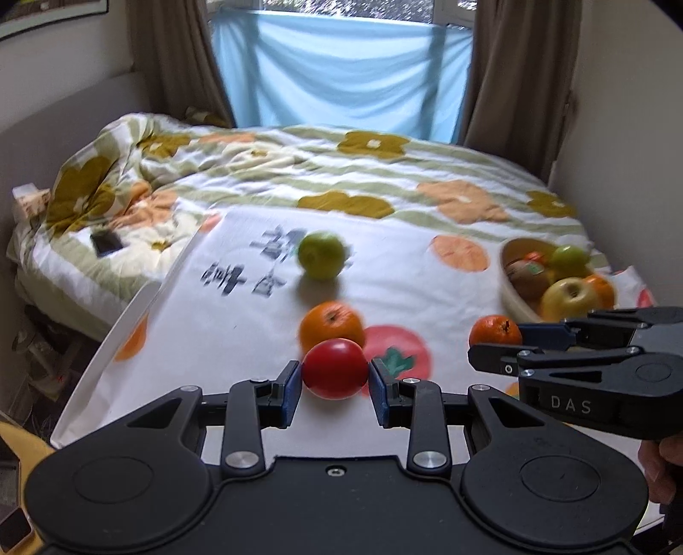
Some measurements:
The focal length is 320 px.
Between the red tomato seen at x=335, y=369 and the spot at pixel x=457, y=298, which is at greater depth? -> the spot at pixel x=457, y=298
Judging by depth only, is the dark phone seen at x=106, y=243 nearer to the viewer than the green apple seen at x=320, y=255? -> no
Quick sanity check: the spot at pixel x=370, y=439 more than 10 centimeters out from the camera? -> yes
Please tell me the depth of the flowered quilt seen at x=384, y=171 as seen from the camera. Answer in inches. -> 37.9 inches
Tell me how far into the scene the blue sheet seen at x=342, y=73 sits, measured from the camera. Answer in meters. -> 1.273 meters
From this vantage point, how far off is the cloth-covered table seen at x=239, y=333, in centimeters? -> 29.1 centimeters
